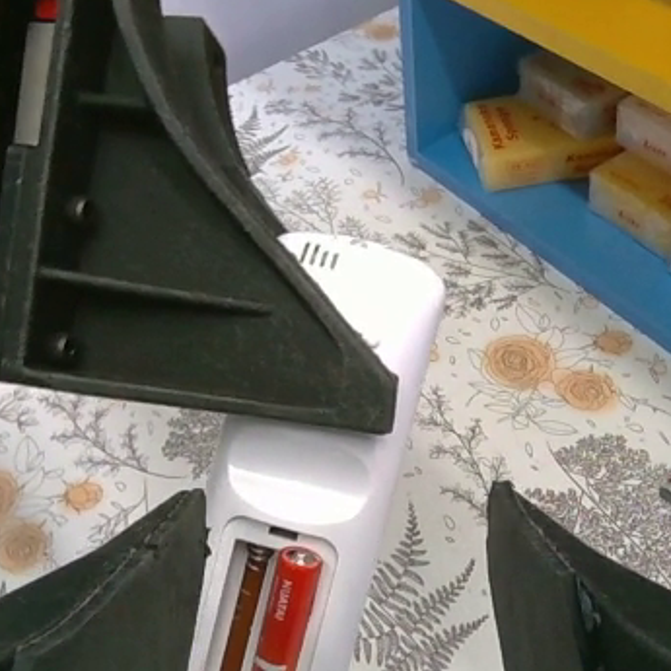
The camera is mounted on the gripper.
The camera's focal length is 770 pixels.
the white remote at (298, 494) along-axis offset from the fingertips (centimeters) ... 1.8
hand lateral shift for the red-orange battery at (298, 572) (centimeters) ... left by 1.1
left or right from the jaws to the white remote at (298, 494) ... left
